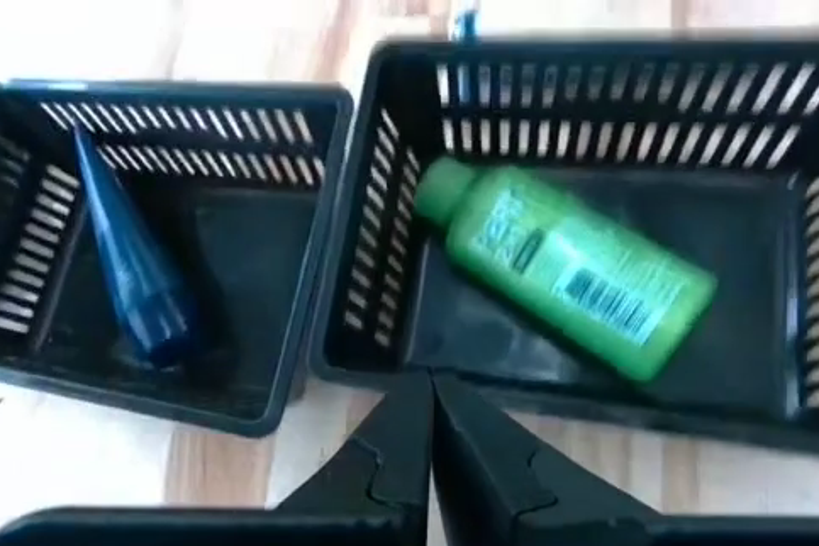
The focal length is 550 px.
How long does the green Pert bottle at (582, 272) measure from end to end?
10.0 centimetres.
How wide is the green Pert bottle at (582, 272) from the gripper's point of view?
3.8 centimetres.
